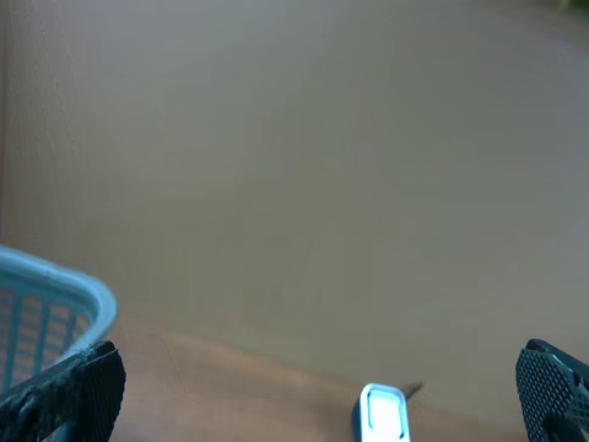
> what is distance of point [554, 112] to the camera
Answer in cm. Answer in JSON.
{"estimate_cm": 58.6}
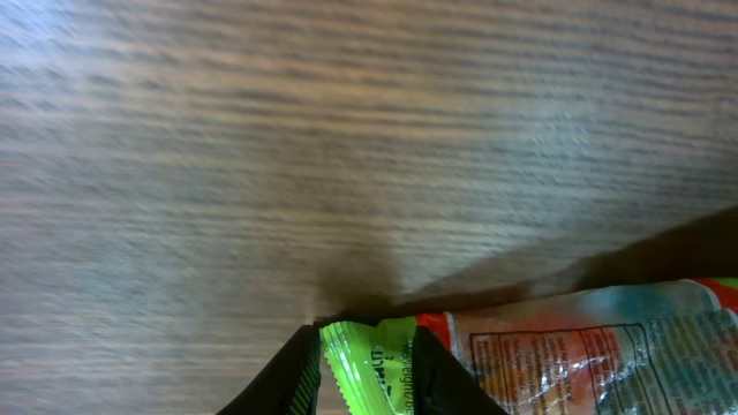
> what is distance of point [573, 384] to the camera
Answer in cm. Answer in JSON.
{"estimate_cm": 9.0}
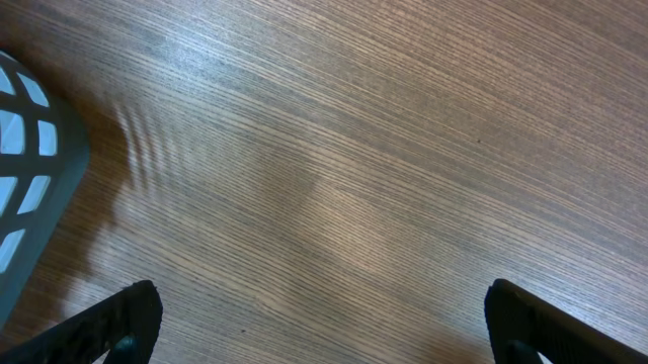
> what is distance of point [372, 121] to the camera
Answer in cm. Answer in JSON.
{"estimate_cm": 22.8}
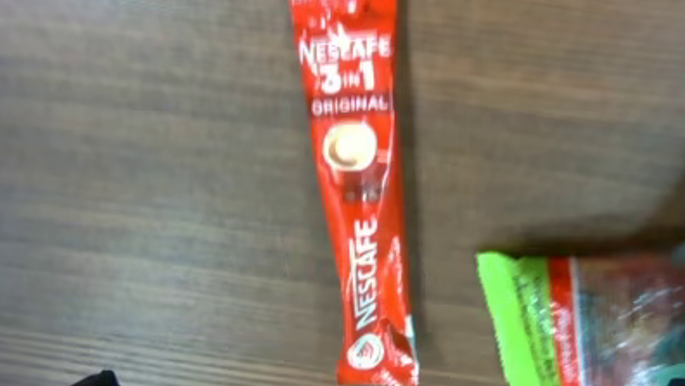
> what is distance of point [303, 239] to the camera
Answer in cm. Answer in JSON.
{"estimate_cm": 22.0}
